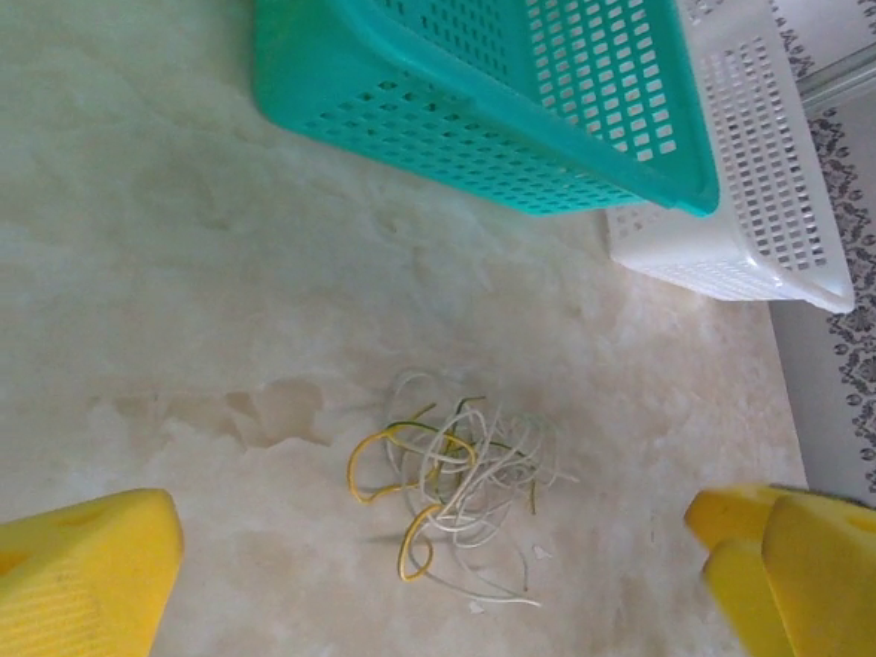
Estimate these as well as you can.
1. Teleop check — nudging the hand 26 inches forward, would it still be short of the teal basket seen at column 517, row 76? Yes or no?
no
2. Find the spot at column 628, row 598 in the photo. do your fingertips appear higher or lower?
higher
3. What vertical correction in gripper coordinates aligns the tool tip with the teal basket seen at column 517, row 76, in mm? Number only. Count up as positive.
+39
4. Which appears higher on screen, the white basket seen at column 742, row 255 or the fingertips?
the white basket seen at column 742, row 255
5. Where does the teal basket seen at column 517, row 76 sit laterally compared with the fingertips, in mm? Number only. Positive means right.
+32
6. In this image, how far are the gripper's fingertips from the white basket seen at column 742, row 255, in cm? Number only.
30.0
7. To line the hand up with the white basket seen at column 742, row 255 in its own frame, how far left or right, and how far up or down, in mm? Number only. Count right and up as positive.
[+158, -49]
